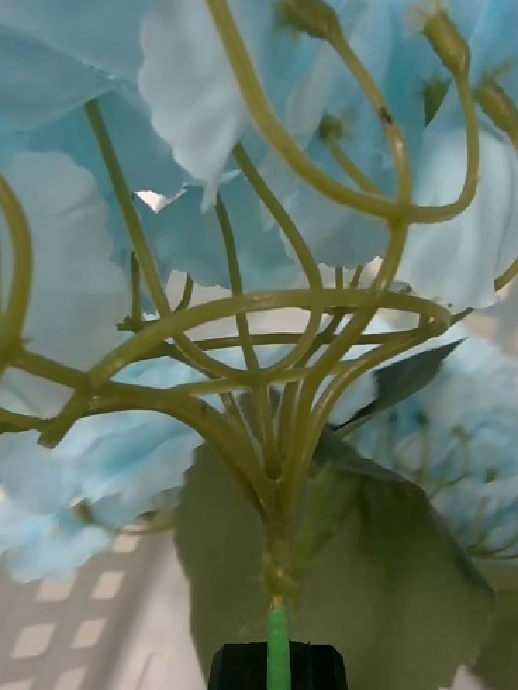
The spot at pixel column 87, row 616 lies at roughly 277mm from the camera.
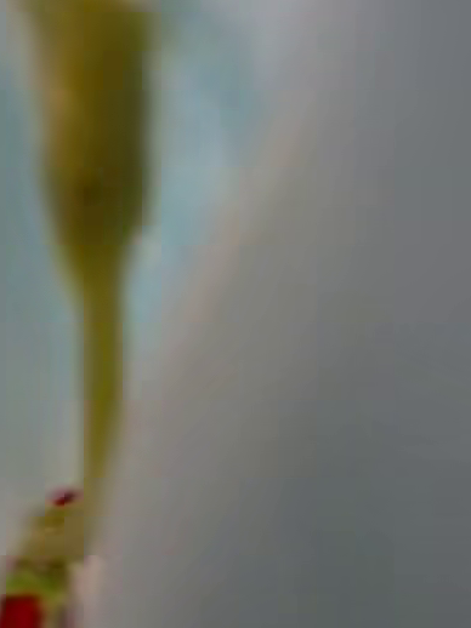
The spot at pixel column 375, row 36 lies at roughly 166mm from the camera.
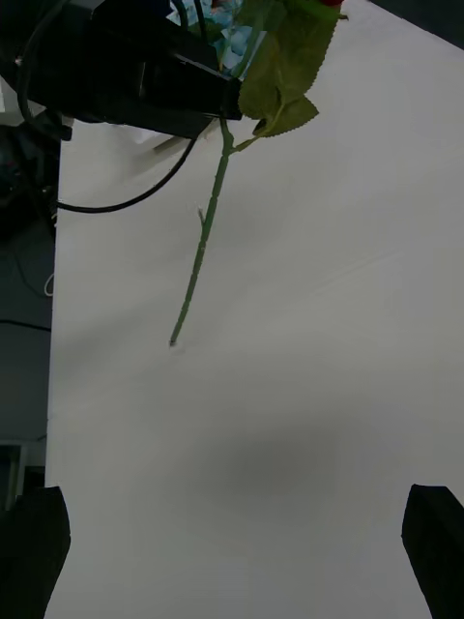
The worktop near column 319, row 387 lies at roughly 368mm from the camera.
